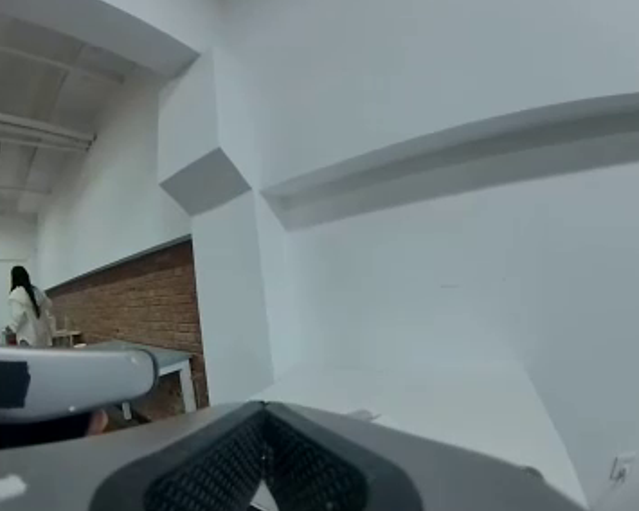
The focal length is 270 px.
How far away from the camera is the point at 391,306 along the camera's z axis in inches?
36.28

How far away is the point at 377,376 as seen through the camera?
0.873 meters

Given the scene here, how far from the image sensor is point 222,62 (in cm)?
94.6

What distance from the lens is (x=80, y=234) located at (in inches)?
81.65

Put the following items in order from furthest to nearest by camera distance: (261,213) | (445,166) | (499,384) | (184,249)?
(184,249) > (261,213) > (445,166) > (499,384)

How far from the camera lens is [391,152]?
832 mm

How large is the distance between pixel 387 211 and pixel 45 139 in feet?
10.458

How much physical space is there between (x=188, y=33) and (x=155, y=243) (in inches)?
43.35

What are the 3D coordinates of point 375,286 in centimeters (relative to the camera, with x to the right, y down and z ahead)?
(19.6, 10.8, 94.9)

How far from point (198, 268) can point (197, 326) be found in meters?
0.499

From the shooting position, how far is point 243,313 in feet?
3.185

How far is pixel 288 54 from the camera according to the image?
37.29 inches

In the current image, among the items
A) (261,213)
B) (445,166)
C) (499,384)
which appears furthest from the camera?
(261,213)

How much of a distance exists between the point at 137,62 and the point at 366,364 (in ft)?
5.147

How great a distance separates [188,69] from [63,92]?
1979 millimetres

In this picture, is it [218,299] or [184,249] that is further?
[184,249]

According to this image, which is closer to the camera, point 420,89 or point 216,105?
point 420,89

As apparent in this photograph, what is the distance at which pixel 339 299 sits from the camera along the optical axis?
1.007 metres

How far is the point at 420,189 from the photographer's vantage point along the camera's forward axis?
0.891 m

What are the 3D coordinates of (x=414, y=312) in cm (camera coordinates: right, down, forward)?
(31.9, 18.4, 88.7)

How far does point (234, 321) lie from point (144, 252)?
3.266 ft

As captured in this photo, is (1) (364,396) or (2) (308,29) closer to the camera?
(1) (364,396)

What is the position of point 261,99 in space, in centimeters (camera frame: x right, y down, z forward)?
(-21.2, -62.8, 99.7)
